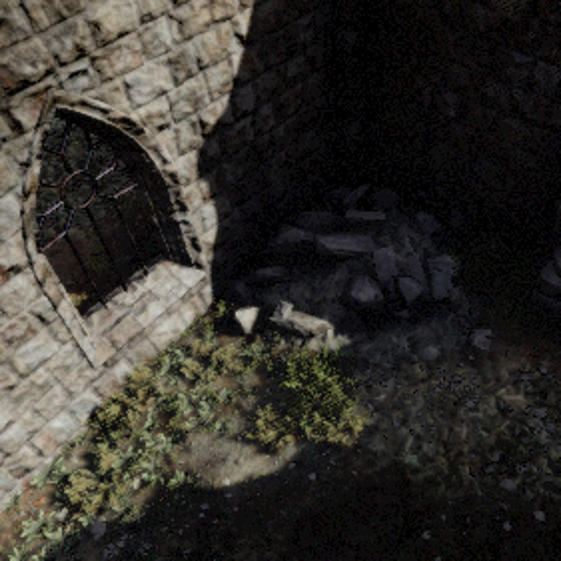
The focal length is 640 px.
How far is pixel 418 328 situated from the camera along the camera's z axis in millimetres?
9159

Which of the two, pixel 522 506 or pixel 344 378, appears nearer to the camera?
pixel 522 506

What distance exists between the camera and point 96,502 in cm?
811

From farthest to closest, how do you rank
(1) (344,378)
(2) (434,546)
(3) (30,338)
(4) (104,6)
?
1. (1) (344,378)
2. (3) (30,338)
3. (2) (434,546)
4. (4) (104,6)

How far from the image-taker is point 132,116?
7.66 metres

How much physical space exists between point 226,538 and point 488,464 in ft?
11.3

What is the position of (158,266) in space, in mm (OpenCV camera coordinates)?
(-1615, -107, 9518)

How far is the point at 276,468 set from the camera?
8212 mm

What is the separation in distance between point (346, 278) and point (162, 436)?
3.42 meters

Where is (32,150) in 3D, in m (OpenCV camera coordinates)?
(-2.27, -1.15, 6.87)

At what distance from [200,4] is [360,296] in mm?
3939

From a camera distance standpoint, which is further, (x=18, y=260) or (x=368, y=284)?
(x=368, y=284)

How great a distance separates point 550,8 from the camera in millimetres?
7467

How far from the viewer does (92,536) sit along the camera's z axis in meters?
8.02

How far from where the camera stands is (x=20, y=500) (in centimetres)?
839

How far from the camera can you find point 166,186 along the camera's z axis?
8.51 meters

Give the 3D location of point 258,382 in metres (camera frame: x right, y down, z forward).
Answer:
(-0.26, 1.49, 9.11)

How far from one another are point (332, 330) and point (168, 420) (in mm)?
2590

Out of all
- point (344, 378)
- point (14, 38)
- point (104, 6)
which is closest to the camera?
point (14, 38)

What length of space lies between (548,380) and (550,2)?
15.4ft

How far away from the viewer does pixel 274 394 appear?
8946 millimetres

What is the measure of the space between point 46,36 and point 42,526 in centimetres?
551

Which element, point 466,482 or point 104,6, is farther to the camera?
point 466,482
